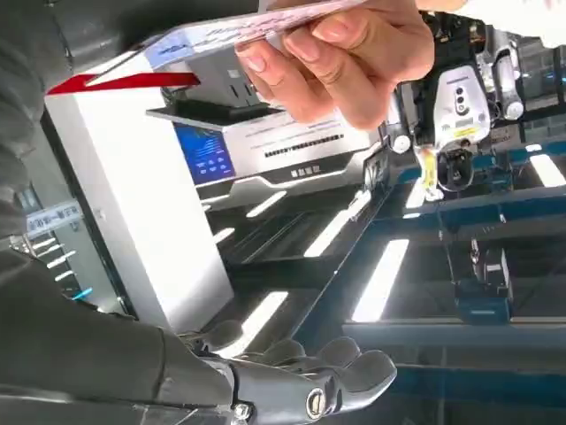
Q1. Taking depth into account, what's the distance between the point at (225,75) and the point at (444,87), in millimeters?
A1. approximately 1031 millimeters

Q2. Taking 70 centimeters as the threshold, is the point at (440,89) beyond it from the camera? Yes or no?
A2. yes

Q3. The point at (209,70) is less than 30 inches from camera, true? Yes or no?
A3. no

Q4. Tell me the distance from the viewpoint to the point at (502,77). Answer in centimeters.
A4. approximately 184.9 centimeters

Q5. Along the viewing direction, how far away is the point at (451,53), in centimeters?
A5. approximately 177.1 centimeters

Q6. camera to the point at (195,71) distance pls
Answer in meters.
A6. approximately 1.294 meters

